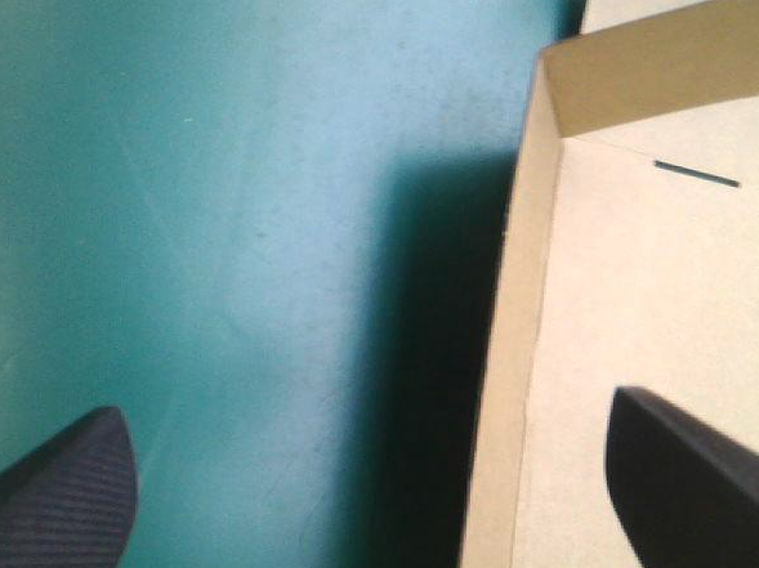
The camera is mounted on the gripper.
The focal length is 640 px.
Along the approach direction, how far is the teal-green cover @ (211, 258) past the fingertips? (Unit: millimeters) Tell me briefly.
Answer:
About 154 mm, forward only.
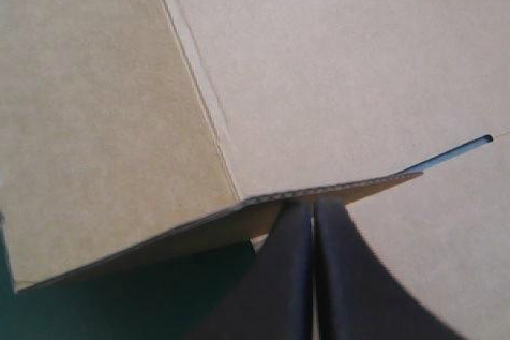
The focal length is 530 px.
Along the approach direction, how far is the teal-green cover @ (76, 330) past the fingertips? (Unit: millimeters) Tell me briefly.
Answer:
About 62 mm, forward only.
